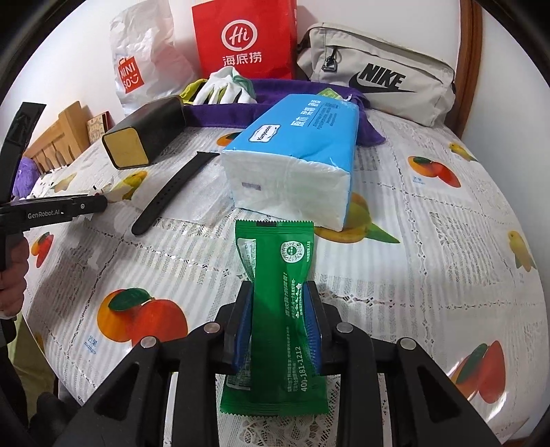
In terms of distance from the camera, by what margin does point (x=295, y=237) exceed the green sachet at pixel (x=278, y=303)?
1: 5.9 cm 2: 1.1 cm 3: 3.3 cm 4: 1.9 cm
3
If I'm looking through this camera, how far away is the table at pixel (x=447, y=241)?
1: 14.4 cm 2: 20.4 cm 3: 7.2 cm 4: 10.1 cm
1
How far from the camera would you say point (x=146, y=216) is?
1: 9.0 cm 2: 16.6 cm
2
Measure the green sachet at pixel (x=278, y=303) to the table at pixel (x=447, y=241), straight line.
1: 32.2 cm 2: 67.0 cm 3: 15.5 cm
3
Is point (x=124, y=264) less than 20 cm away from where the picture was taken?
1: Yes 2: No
1
